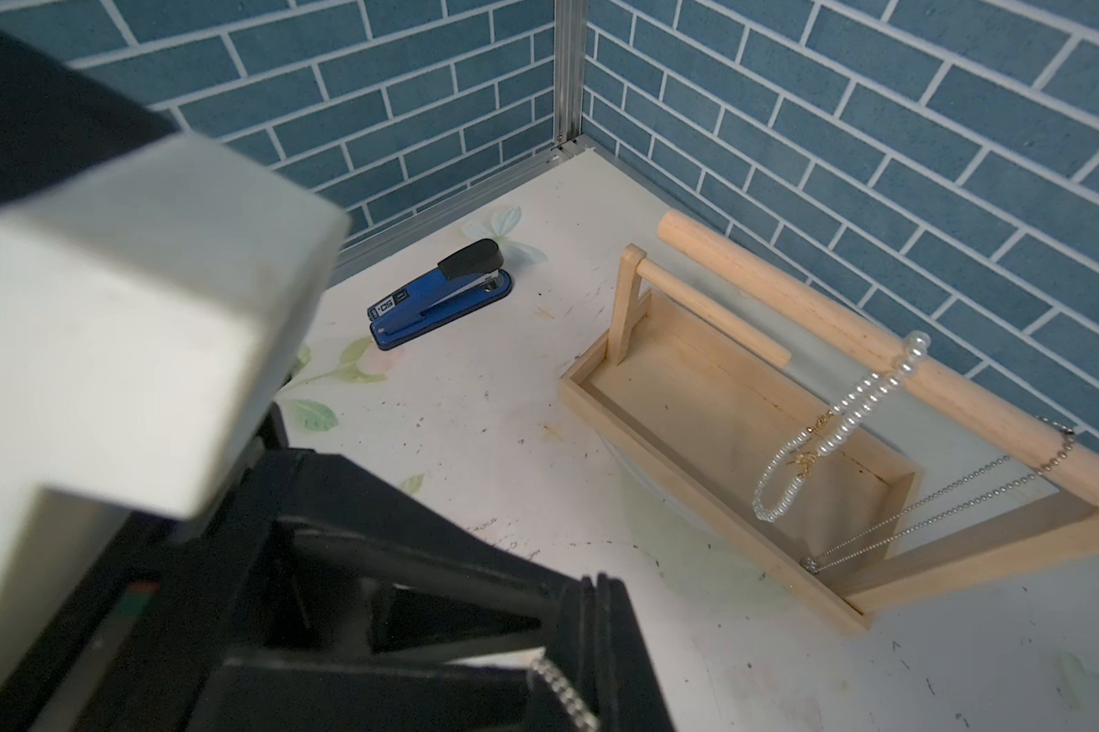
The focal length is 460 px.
<question>How long is the blue stapler please?</question>
<answer>143 millimeters.</answer>
<question>Tell me how wide the blue stapler is.</question>
<answer>54 millimeters.</answer>
<question>So how far away from us is the jewelry display stand in this picture?</question>
<answer>486 millimeters.</answer>
